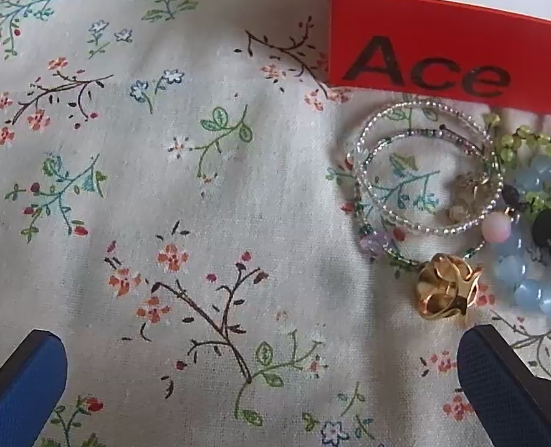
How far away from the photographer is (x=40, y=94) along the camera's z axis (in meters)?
0.186

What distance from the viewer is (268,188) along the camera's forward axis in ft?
0.574

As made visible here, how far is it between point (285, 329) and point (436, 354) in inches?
2.11

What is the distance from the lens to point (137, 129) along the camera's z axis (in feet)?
0.590

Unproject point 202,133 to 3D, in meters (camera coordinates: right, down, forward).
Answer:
(-0.029, -0.036, 0.182)

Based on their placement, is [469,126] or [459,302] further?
[469,126]

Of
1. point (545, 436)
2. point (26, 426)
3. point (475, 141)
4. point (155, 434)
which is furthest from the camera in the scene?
point (475, 141)

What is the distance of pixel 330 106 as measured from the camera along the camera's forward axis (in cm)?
19.1

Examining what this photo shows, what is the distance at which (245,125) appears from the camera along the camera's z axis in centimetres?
18.2

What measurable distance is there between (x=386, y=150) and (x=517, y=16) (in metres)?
0.076

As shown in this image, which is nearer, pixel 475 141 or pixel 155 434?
pixel 155 434

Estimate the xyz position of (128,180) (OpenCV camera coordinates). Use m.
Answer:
(-0.057, -0.016, 0.172)

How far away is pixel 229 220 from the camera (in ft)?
0.558

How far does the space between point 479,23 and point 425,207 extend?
0.074 meters

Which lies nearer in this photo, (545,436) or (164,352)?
(545,436)

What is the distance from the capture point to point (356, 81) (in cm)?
19.1

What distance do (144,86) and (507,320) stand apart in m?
0.176

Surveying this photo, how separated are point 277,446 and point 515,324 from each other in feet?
0.317

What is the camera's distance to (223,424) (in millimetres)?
140

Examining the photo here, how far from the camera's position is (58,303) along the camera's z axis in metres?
0.153

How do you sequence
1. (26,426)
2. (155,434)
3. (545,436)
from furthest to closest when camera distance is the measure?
1. (155,434)
2. (26,426)
3. (545,436)

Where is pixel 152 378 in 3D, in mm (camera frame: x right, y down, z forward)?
(-41, 53, 145)

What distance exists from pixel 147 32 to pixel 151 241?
4.12 inches
